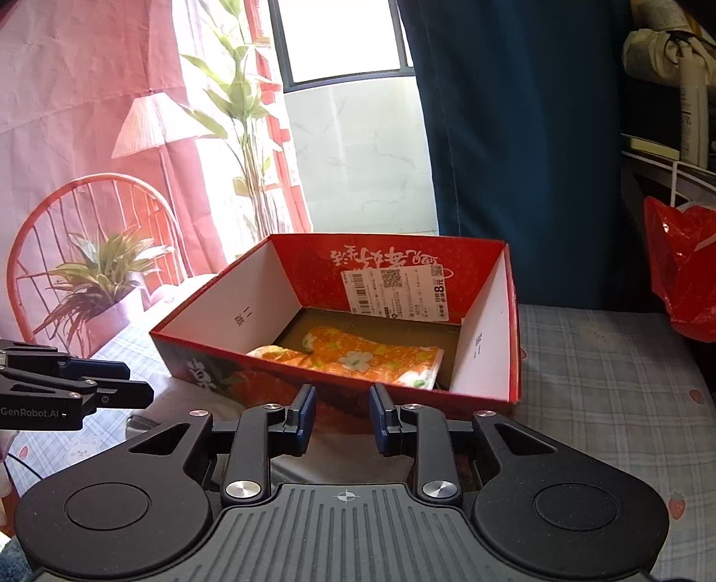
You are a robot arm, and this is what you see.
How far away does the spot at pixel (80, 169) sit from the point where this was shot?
The depth is 42.4 centimetres.

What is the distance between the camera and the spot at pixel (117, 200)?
51.5 centimetres from the camera.

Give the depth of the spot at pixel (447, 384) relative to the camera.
Its depth is about 32.7 centimetres.

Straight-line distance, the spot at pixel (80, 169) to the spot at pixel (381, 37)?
Roughly 193.7 centimetres in a straight line.

